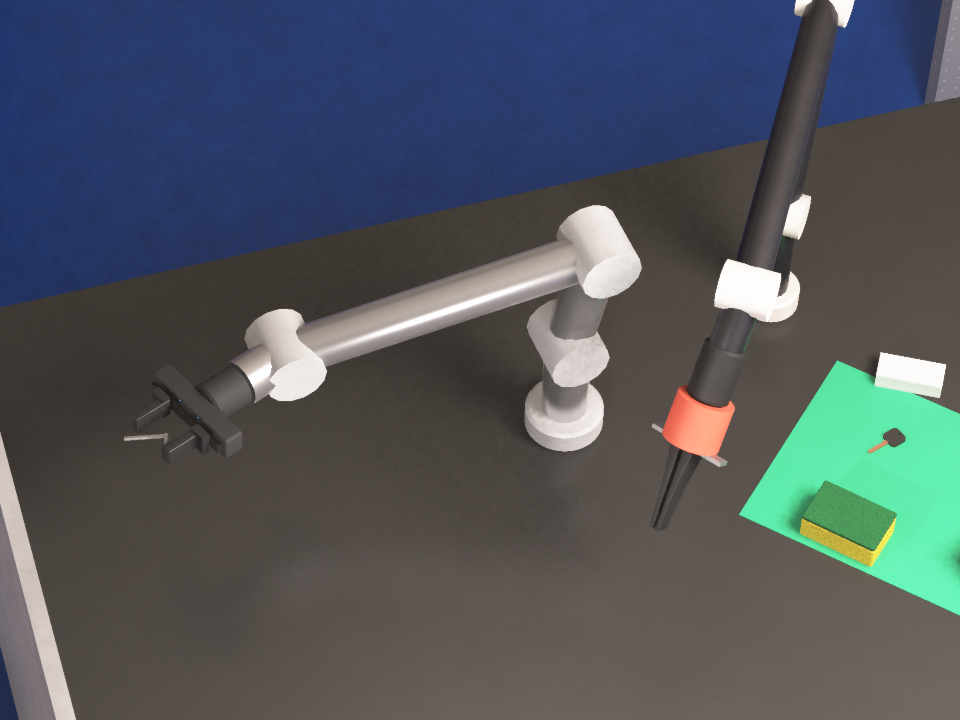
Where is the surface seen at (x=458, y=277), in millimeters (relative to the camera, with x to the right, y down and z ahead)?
(-26, -98, 3863)

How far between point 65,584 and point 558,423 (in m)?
0.642

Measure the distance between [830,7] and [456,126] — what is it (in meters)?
1.621

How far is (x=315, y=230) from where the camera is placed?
209.32 inches

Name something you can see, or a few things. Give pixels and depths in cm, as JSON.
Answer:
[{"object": "block", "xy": [910, 375], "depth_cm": 413.0}, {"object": "key", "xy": [890, 439], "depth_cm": 409.1}]

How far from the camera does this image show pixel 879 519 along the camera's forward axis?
3970mm

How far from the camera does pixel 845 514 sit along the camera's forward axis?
13.039 ft

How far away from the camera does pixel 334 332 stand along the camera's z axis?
3.868m

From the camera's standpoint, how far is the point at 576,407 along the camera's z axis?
404.2cm

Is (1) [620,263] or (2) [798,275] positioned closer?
(1) [620,263]

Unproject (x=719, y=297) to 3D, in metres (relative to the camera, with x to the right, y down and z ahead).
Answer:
(0.271, -0.071, 3.686)

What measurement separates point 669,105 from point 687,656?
1791 millimetres

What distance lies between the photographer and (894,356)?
4.149 m

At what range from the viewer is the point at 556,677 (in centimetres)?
387.0

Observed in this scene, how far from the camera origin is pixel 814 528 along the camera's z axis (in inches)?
156.55

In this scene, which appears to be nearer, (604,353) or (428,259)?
(604,353)

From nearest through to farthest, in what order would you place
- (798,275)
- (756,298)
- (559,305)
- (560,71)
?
1. (756,298)
2. (559,305)
3. (798,275)
4. (560,71)

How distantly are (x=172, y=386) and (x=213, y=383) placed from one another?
49 mm
